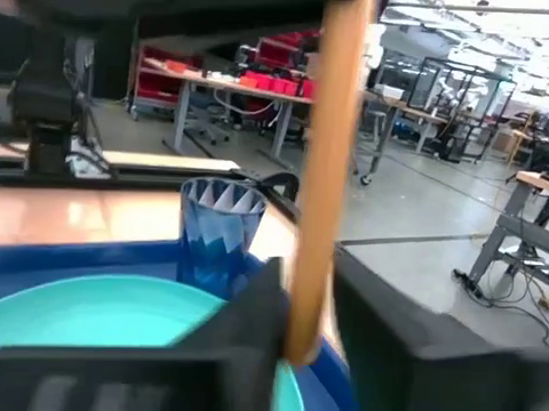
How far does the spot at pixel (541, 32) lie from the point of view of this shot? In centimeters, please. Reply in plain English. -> In this image, the depth of the spot at pixel (541, 32) is roughly 476.3 centimeters.
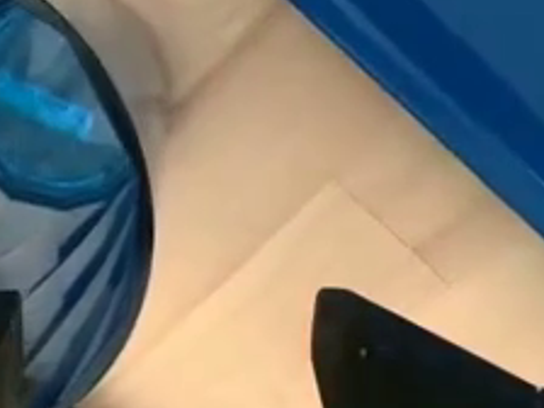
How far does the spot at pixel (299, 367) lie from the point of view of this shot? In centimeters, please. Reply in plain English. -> In this image, the depth of the spot at pixel (299, 367) is roughly 24.7 centimeters.
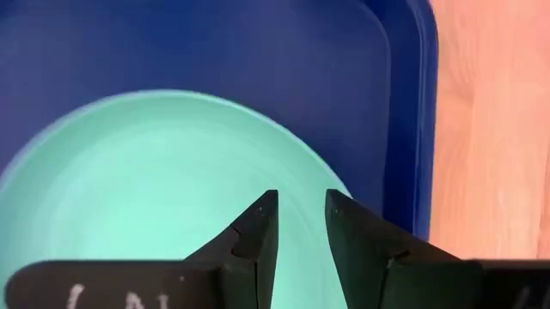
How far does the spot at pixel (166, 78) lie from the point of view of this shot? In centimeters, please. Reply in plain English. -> In this image, the depth of the spot at pixel (166, 78) is roughly 17.9 centimeters.
